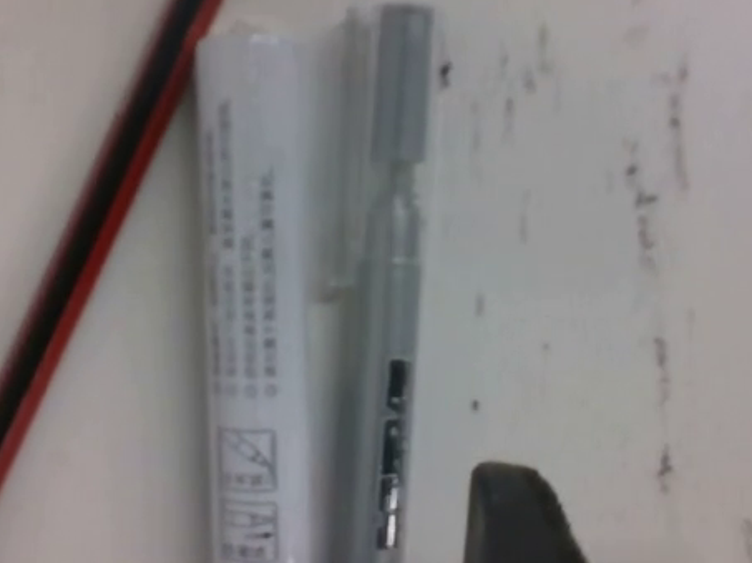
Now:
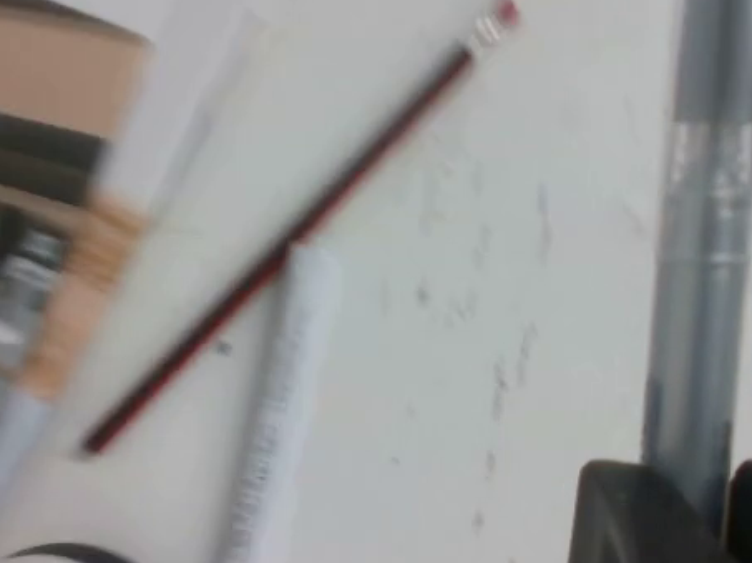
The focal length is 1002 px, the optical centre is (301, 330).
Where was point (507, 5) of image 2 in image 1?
out of view
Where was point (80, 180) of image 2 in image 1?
out of view
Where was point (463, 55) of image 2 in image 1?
out of view
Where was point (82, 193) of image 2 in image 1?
out of view
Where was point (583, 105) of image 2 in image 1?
out of view
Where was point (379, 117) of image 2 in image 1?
out of view
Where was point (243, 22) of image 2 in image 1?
out of view
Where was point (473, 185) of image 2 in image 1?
out of view
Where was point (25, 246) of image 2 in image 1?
out of view
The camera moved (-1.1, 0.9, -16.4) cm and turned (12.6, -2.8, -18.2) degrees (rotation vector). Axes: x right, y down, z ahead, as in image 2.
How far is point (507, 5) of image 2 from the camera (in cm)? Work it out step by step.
In image 1: out of view, so can't triangulate
Depth by eye ~ 31.3 cm
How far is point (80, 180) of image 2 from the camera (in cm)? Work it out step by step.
In image 1: out of view, so can't triangulate
Depth by eye ~ 32.0 cm
